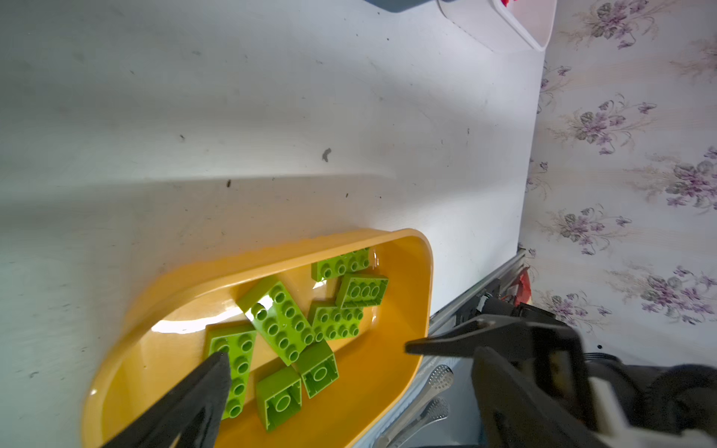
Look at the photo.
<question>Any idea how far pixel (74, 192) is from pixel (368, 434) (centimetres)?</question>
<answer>approx. 38.1 centimetres</answer>
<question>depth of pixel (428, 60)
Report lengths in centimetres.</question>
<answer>approx. 29.4 centimetres</answer>
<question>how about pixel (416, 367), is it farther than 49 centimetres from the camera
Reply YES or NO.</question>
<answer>NO</answer>
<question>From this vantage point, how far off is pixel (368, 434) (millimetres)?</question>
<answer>approx. 332 millimetres</answer>
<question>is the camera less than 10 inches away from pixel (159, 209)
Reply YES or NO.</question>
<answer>YES</answer>
